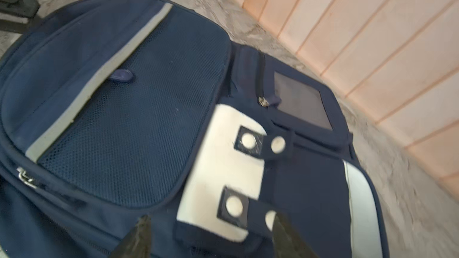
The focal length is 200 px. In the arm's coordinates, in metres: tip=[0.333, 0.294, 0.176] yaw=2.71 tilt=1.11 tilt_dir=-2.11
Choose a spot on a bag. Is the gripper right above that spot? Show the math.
Bag: pixel (136, 116)
Going straight down, the gripper lands at: (192, 239)
Gap right in the picture ≈ -0.054 m
Gap up in the picture ≈ 0.087 m
Picture right, in the arm's axes = (cos(yaw), sin(yaw)) = (cos(2.71), sin(2.71)) = (-0.908, 0.418)
Picture up, in the arm's axes = (-sin(yaw), cos(yaw)) = (-0.418, -0.908)
Move = gap right × picture right + gap up × picture up = -0.054 × (-0.908, 0.418) + 0.087 × (-0.418, -0.908) = (0.013, -0.102) m
Target = tip + move = (0.333, 0.294) + (0.013, -0.102) = (0.346, 0.192) m
Distance to move = √(0.013² + (-0.102)²) = 0.103 m
Lined up (within 0.02 m)? 0.103 ≥ 0.02, so no
